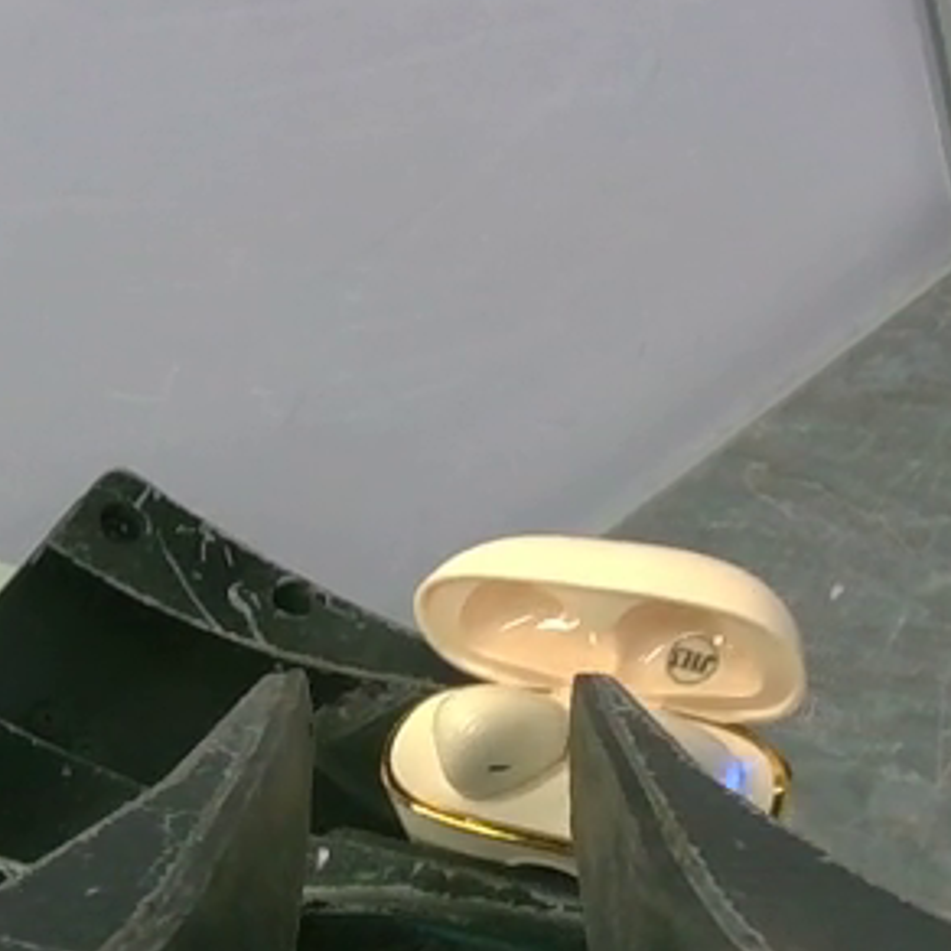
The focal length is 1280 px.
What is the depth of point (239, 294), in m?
0.69
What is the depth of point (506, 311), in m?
0.77
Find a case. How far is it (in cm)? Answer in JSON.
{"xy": [695, 633], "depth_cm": 16.0}
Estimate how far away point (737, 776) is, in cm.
15.2
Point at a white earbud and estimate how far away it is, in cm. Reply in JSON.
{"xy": [499, 737], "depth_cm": 16.9}
